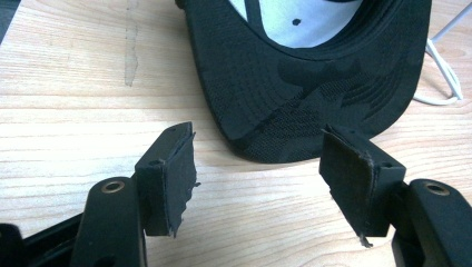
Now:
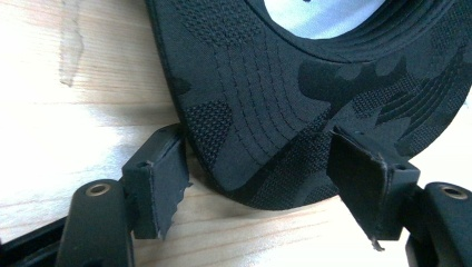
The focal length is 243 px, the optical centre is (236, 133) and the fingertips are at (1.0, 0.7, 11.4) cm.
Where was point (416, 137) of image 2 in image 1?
[377, 120]
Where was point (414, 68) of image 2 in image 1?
[367, 66]
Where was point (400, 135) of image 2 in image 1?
[363, 117]
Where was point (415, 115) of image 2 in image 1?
[374, 102]
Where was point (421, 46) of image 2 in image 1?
[370, 51]
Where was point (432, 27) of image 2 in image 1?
[376, 38]
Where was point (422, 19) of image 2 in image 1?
[370, 33]
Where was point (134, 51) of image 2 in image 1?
[170, 64]
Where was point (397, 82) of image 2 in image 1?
[355, 76]
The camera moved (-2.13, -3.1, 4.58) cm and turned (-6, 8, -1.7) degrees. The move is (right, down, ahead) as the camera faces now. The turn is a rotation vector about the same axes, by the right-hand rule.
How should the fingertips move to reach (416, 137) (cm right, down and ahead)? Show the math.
Match in image 1: (377, 120)
Lens distortion: small
Corrected for the turn = (377, 120) rotated by (6, -8, 1.7) degrees = (337, 99)
Shift in x = 337 - 416 = -79 px
Pixels from centre = 337 - 236 = 101 px
Depth = (focal length · move right - pixels from centre · move ahead) / shift = (243 · (-2.13) - 101 · 4.58) / (-79) = (-517.59 - 462.58) / (-79) = -980.17 / (-79) = 12.4 cm
Right of the camera = (x - centre x) · depth / focal length = (416 - 236) · 12.4 / 243 = 9.2 cm
Down from the camera = (y - centre y) · depth / focal length = (137 - 133) · 12.4 / 243 = 0.2 cm
From the fingertips = (right, down, depth) - fingertips = (9.2, 0.2, 12.4) - (1.0, 0.7, 11.4) = (8.2, -0.5, 1.0) cm
Would the fingertips close on that exact spot? no
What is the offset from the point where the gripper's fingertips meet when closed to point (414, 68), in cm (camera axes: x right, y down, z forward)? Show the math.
Match in image 1: (367, 66)
Lens distortion: small
Corrected for the turn = (367, 66) rotated by (6, -8, 1.7) degrees = (332, 46)
Shift in x = 332 - 414 = -82 px
Pixels from centre = 332 - 236 = 96 px
Depth = (focal length · move right - pixels from centre · move ahead) / shift = (243 · (-2.13) - 96 · 4.58) / (-82) = (-517.59 - 439.68) / (-82) = -957.27 / (-82) = 11.7 cm
Right of the camera = (x - centre x) · depth / focal length = (414 - 236) · 11.7 / 243 = 8.6 cm
Down from the camera = (y - centre y) · depth / focal length = (68 - 133) · 11.7 / 243 = -3.1 cm
From the fingertips = (right, down, depth) - fingertips = (8.6, -3.1, 11.7) - (1.0, 0.7, 11.4) = (7.6, -3.8, 0.3) cm
Would the fingertips close on that exact spot? no
